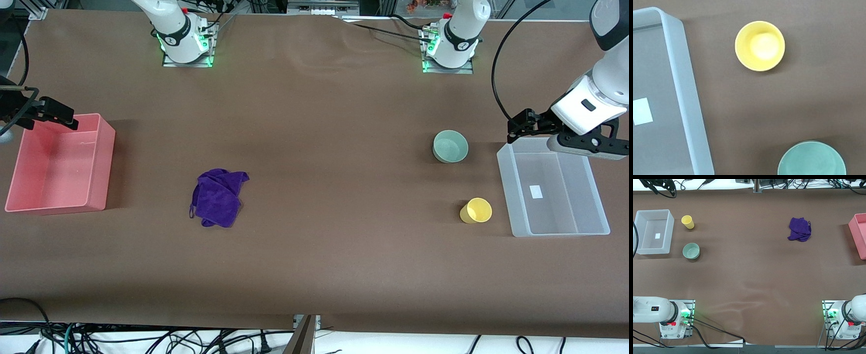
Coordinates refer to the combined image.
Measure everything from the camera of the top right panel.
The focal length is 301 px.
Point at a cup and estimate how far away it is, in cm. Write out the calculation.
Position in the image: (760, 46)
Edge pixels: (734, 46), (785, 46)
Span in the image = 785 - 734 = 51 px
True span ≈ 8.4 cm
Depth = focal length × true span / span in the image = 301 × 8.4 / 51 = 49.6 cm
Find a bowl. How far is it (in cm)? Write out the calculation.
Position in the image: (813, 174)
Edge pixels: (777, 174), (846, 174)
Span in the image = 846 - 777 = 69 px
True span ≈ 12.2 cm
Depth = focal length × true span / span in the image = 301 × 12.2 / 69 = 53.2 cm
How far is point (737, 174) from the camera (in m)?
0.564
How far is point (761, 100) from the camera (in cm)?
54.9
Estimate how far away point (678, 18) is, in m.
0.529
